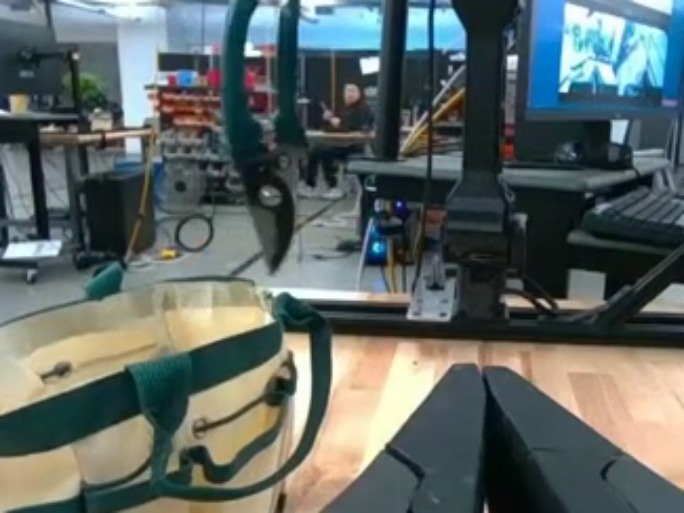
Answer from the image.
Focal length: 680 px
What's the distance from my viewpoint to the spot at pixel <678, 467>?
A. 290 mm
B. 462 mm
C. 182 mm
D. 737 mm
B. 462 mm

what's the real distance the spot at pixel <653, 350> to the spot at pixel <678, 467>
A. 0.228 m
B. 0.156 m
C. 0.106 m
A. 0.228 m

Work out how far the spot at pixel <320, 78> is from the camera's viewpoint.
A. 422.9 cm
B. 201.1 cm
A. 422.9 cm

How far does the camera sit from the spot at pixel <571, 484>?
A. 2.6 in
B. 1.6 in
A. 2.6 in

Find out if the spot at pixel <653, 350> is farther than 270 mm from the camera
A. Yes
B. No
A. Yes

